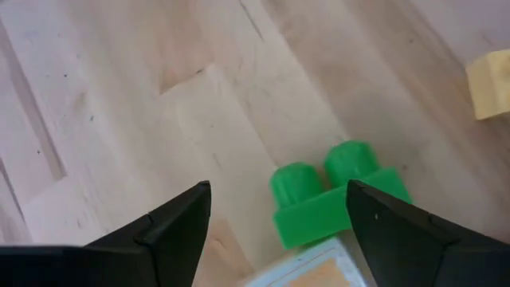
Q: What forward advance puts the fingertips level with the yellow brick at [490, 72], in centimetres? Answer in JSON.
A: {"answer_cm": 4.0}
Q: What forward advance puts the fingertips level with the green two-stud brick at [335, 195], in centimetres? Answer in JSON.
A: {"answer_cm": 1.1}
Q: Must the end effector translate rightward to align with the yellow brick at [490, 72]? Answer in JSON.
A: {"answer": true}
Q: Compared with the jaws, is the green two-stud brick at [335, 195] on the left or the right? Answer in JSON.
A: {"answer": "right"}
